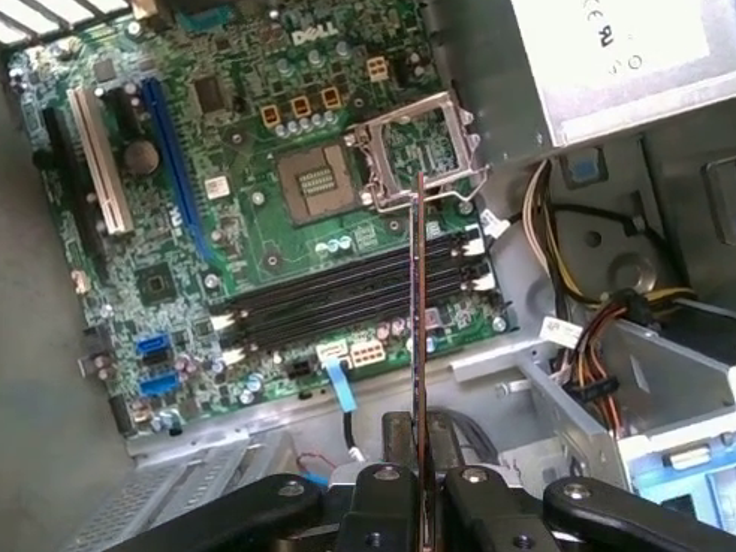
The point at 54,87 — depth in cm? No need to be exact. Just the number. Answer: 35
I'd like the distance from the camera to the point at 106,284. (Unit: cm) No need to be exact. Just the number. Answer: 36
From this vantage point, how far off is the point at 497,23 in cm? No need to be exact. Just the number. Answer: 22
